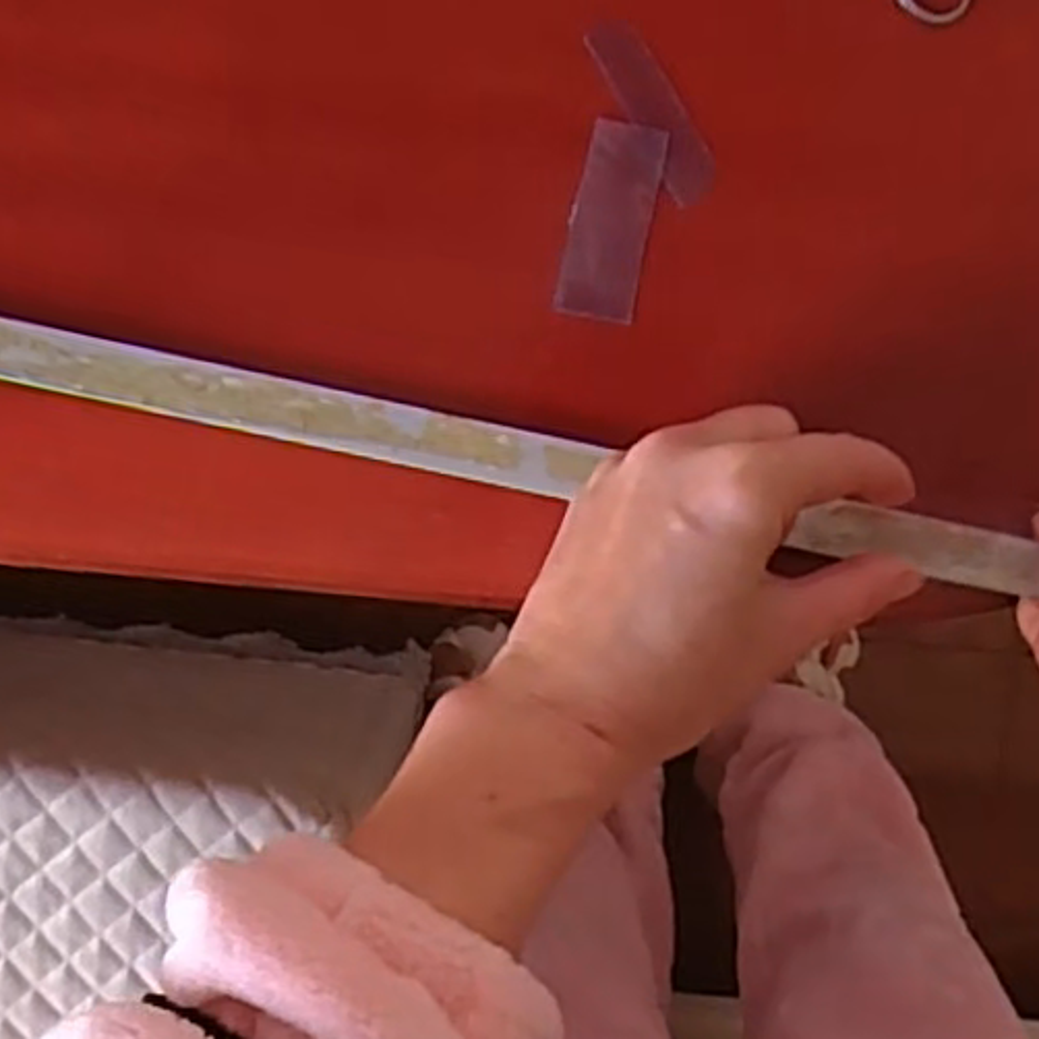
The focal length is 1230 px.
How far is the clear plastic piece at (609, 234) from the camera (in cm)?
36.2
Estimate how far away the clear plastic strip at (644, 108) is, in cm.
35.9
